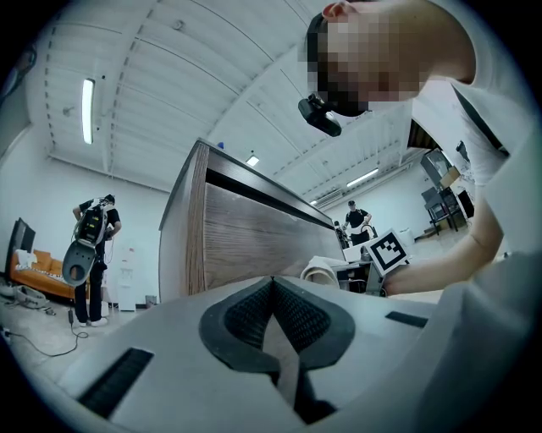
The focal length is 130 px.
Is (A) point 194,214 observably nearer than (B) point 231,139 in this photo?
Yes

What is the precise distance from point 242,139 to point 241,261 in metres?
2.783

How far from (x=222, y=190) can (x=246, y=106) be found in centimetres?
244.5

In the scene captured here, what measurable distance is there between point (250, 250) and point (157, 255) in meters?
3.347

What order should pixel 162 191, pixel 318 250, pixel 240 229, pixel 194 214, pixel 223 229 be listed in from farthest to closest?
1. pixel 162 191
2. pixel 318 250
3. pixel 240 229
4. pixel 223 229
5. pixel 194 214

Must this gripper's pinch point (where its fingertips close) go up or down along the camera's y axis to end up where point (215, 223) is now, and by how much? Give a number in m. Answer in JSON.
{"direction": "up", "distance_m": 0.042}

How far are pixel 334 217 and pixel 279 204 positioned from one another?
5489 millimetres

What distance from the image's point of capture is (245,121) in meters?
2.026

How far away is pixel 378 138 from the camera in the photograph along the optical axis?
269.3 cm

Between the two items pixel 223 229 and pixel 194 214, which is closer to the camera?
pixel 194 214

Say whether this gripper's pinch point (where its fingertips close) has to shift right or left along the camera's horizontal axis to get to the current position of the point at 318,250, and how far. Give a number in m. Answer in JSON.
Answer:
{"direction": "right", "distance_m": 0.151}

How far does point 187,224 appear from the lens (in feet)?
0.434

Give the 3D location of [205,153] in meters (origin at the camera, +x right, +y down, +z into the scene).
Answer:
(-0.113, -0.107, 0.196)

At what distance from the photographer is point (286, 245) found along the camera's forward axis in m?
0.271

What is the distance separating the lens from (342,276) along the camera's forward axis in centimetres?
22.5

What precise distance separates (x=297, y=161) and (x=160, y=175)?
3.526 meters

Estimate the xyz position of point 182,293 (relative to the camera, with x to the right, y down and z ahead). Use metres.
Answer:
(-0.096, 0.086, 0.110)

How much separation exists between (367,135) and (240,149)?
11.027ft

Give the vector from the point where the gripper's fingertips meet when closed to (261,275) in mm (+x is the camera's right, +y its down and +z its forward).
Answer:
(-22, 40, 75)

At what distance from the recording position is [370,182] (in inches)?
168.31

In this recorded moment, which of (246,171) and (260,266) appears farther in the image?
(246,171)

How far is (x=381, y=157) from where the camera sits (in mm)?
3115

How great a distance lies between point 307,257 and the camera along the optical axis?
32.3 centimetres

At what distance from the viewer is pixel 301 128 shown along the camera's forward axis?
2357mm

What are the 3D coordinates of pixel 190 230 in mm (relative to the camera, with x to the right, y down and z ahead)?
(-92, 18, 132)

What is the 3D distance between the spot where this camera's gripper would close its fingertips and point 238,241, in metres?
0.090

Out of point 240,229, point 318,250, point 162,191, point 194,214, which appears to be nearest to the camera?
point 194,214
